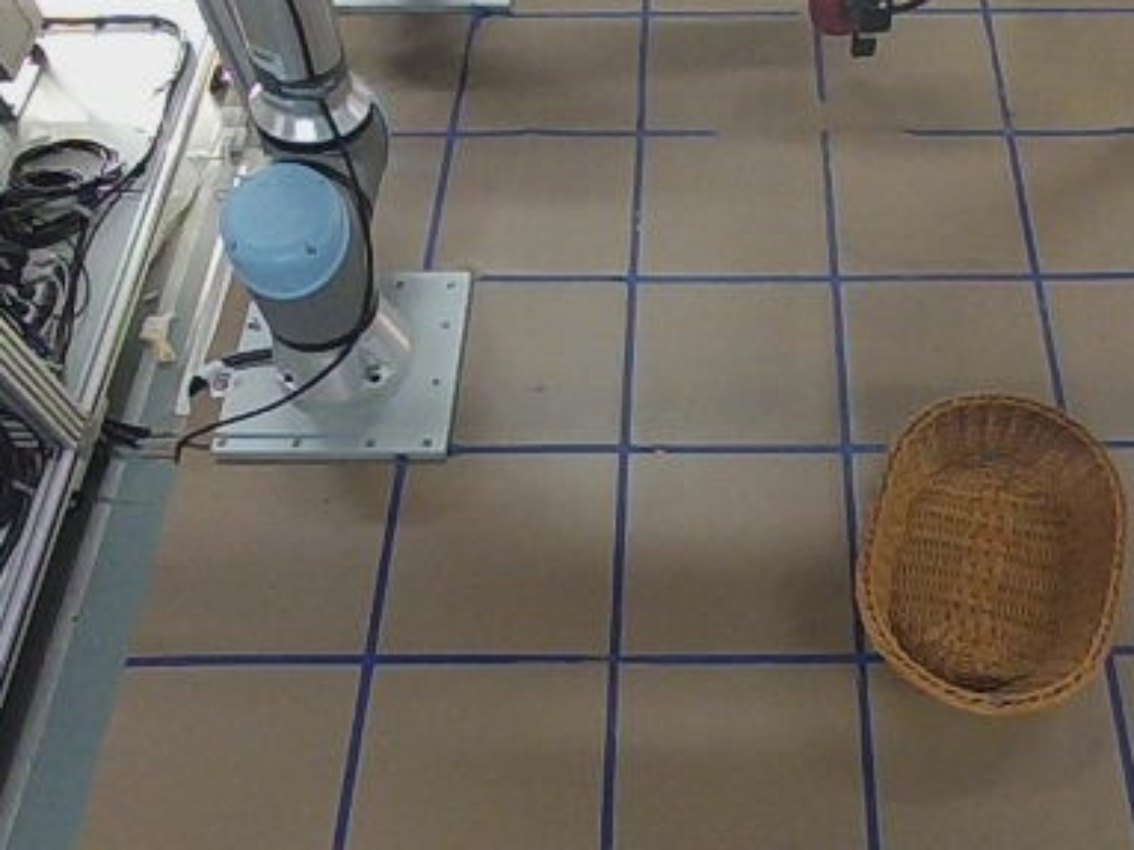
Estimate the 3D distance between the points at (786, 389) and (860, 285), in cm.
17.6
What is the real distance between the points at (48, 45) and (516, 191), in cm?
178.1
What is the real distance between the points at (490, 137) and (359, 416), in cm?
44.8
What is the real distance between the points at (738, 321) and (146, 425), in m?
1.465
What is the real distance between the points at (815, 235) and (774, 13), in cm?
42.2
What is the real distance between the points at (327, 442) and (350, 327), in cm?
13.9
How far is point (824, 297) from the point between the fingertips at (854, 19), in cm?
34.6
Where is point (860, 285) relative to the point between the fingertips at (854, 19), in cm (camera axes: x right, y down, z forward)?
4.0, 18.6, 29.4
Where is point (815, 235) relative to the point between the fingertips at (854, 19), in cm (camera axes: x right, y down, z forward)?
-0.9, 11.6, 33.8
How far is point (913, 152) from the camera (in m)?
1.398
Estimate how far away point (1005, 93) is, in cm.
145.6
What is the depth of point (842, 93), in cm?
145.5
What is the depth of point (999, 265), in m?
1.307
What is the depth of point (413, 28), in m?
1.525
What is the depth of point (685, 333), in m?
1.261
